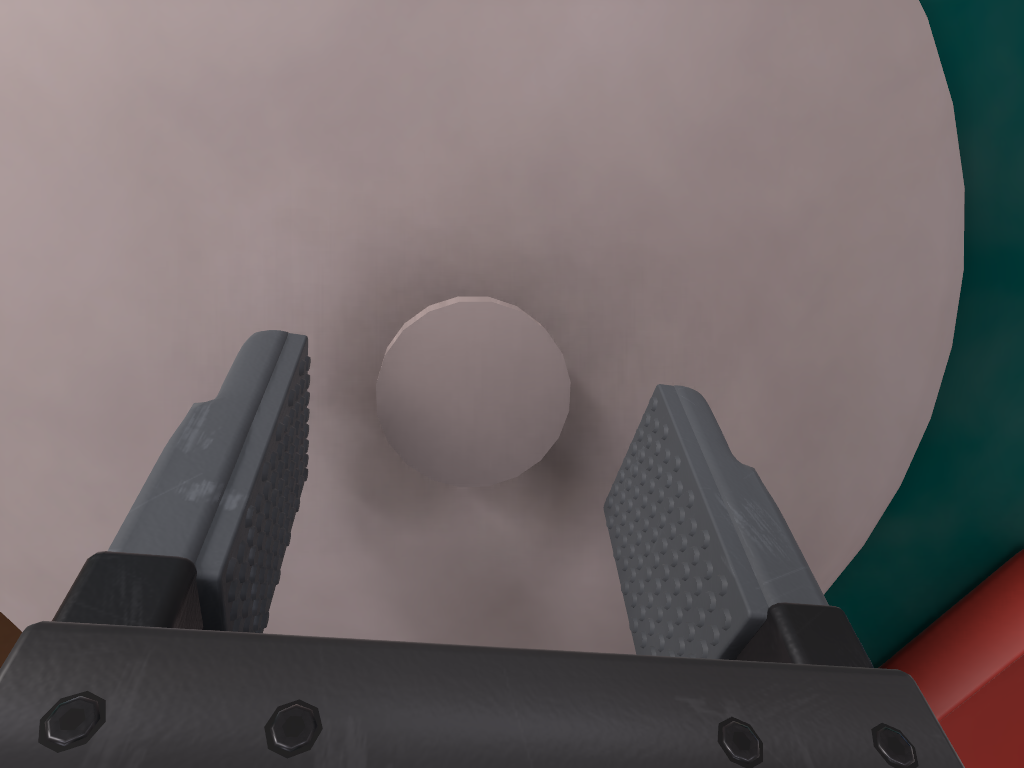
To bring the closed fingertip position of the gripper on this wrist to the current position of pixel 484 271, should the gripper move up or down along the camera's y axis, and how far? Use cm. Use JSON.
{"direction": "up", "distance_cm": 3.7}

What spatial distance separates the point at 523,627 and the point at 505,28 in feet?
0.51

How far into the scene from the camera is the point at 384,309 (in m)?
0.15

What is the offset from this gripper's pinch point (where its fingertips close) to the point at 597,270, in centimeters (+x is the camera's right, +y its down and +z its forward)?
(2.9, -3.8, 2.1)

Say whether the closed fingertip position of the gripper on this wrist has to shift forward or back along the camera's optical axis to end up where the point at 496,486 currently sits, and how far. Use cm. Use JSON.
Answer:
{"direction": "forward", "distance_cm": 3.4}

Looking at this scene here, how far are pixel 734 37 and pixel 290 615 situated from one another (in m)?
0.18

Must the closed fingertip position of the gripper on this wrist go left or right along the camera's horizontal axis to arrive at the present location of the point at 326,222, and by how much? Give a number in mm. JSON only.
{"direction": "left", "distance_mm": 34}

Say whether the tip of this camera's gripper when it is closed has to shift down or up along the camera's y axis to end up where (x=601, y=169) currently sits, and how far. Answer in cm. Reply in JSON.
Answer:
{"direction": "up", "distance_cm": 6.0}

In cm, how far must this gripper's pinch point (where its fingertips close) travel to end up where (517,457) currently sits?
1.1

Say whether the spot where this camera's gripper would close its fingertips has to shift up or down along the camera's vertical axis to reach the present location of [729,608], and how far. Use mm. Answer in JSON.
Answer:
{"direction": "down", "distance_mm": 22}

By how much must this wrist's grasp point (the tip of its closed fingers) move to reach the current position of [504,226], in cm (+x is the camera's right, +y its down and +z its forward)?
(0.6, -4.7, 1.5)

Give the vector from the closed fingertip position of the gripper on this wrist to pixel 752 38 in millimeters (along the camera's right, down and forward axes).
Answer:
(64, -91, 16)

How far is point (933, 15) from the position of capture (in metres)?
0.18

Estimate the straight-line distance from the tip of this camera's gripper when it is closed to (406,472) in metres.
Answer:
0.04

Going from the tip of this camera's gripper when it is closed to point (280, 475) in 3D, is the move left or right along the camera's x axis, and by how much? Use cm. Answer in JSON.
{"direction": "left", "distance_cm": 2.9}

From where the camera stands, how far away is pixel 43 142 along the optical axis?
134 mm

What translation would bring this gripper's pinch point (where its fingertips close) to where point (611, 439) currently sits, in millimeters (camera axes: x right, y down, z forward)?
(34, 5, 35)

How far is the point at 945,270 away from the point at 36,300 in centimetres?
23.2

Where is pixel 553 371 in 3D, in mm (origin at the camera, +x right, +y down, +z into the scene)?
(9, -3, 128)

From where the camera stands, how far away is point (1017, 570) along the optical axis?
9.09 inches
